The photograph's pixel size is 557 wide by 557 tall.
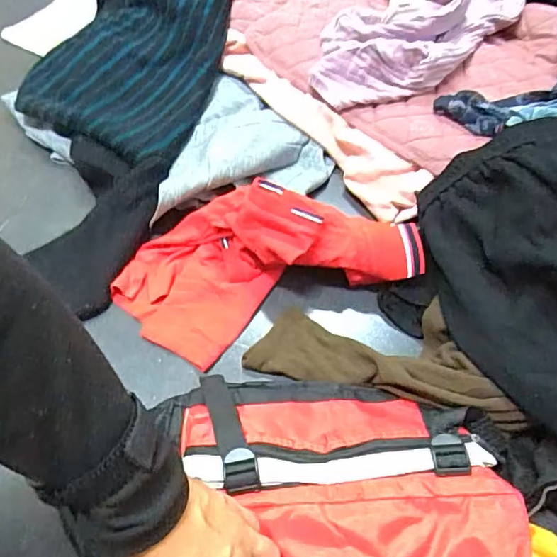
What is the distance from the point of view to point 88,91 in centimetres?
77.9

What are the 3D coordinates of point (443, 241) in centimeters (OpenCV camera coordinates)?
(19.0, -4.3, 58.3)

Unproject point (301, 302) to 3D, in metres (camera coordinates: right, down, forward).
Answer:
(0.028, 0.030, 0.620)

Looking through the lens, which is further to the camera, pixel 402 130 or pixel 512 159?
pixel 402 130

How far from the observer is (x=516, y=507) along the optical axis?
0.418m

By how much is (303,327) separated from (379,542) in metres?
0.237

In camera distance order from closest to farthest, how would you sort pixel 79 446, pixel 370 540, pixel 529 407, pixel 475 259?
pixel 79 446
pixel 370 540
pixel 529 407
pixel 475 259

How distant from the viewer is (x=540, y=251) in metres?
0.505

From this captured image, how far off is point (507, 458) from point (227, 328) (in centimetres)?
32.1

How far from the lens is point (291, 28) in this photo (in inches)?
32.48

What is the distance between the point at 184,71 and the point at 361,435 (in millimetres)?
624

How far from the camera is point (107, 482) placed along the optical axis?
0.979ft

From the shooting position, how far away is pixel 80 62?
0.811 metres

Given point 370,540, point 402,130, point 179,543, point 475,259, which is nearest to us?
point 179,543

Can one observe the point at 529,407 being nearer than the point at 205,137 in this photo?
Yes

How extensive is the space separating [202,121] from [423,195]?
0.358 meters

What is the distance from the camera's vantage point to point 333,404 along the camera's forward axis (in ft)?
1.682

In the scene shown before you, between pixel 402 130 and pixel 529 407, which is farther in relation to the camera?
pixel 402 130

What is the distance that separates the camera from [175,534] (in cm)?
33.1

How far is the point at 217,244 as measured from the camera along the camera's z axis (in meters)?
0.641

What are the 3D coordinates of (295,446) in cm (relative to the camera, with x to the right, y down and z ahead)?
(1.5, 15.4, 46.8)

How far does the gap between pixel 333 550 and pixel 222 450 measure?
0.124 m

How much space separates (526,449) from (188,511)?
0.340 m
